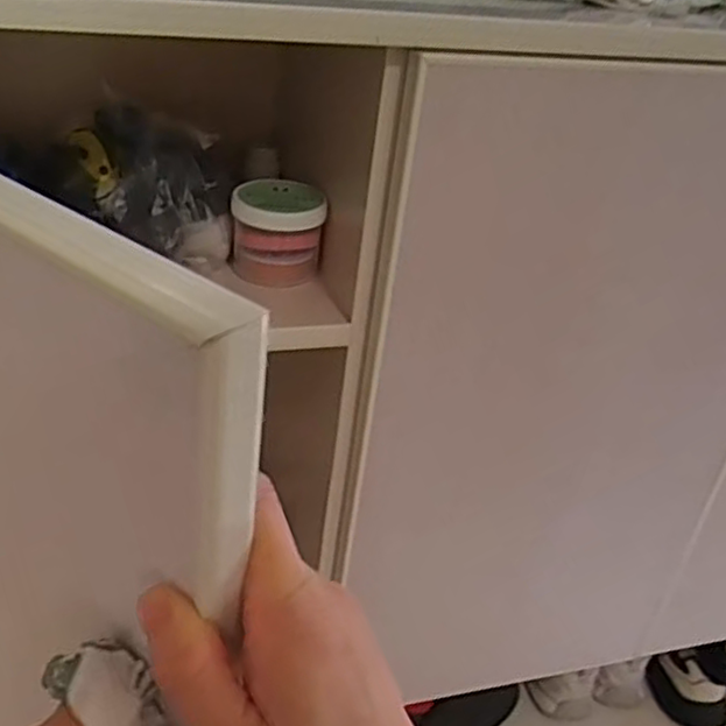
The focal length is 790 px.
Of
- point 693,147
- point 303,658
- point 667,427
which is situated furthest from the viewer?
point 667,427

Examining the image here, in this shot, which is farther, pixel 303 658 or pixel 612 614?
pixel 612 614

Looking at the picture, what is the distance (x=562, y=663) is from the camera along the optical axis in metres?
0.90

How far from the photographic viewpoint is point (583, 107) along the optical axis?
1.823 feet

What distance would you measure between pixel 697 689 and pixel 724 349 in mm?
619

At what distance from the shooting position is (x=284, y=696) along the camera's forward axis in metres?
0.22

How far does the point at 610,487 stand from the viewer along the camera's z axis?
2.484ft

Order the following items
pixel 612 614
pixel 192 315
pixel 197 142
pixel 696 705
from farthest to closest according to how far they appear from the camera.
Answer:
pixel 696 705
pixel 612 614
pixel 197 142
pixel 192 315

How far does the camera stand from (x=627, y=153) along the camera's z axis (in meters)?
0.57

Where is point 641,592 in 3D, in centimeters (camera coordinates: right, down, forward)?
(29.6, 24.4, 85.9)

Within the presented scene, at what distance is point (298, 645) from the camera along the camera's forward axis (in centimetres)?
22.0

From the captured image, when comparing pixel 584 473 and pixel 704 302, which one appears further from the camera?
pixel 584 473

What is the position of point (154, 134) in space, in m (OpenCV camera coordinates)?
(-0.168, -0.184, 0.619)

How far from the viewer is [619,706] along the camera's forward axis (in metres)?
1.09

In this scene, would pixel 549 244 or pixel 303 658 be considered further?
pixel 549 244

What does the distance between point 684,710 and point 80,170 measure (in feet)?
3.39

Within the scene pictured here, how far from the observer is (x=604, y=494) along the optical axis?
76.2cm

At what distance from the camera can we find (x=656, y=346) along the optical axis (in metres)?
0.69

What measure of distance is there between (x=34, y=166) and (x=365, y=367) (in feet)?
1.03

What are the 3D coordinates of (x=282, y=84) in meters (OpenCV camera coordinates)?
(-0.078, -0.270, 0.751)

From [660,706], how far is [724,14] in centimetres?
88.6

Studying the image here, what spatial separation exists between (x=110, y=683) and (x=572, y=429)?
0.54 m

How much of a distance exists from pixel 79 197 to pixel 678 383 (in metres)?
0.54
